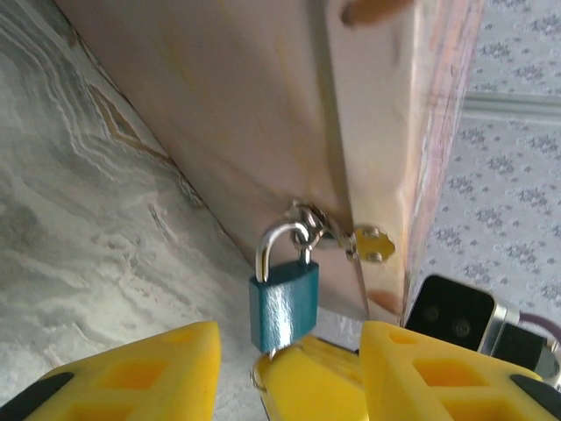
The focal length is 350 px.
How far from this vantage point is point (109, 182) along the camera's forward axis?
10.7 cm

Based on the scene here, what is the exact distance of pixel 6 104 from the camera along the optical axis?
0.079 meters

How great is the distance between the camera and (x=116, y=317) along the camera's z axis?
4.74 inches

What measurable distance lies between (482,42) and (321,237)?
67.2 centimetres

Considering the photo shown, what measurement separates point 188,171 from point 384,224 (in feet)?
0.248

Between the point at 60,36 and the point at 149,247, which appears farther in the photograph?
the point at 149,247

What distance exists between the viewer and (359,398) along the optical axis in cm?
11.2

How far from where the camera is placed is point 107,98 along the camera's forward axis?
10.0 cm

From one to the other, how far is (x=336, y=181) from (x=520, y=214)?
2.421 feet

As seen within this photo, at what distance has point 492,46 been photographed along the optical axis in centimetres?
61.2

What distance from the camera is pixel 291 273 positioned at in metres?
0.113

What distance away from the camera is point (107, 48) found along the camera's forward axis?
0.290ft

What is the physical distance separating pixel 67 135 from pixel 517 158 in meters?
0.818

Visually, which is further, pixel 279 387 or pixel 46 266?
pixel 279 387

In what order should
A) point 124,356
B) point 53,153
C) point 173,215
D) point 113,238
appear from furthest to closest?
point 173,215
point 113,238
point 53,153
point 124,356

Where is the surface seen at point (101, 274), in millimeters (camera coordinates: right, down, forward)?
(-60, 21, 111)

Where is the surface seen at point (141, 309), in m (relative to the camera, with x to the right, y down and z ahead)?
(-0.054, 0.037, 0.130)

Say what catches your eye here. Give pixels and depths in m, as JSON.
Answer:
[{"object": "blue-teal padlock", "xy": [282, 303], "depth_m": 0.108}]
